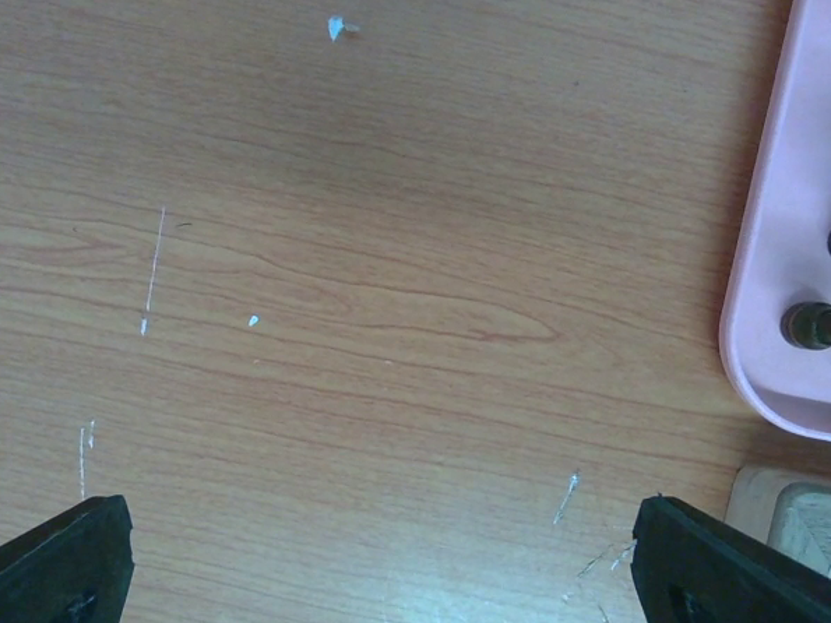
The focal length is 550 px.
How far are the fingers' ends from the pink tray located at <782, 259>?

Something like 17.5 cm.

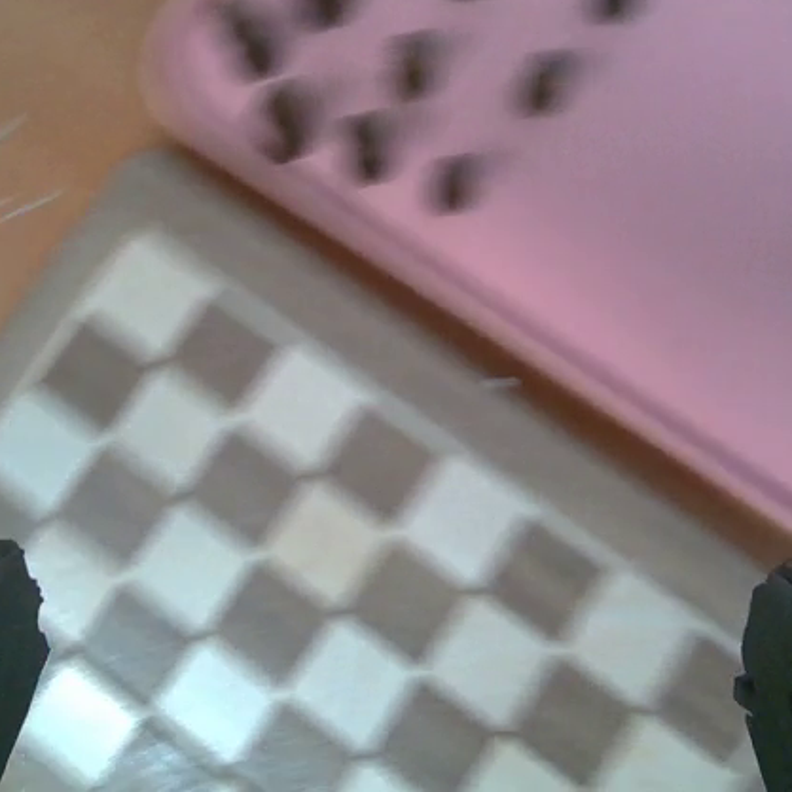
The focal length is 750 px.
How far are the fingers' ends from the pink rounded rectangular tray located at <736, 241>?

Something like 21.4 cm.

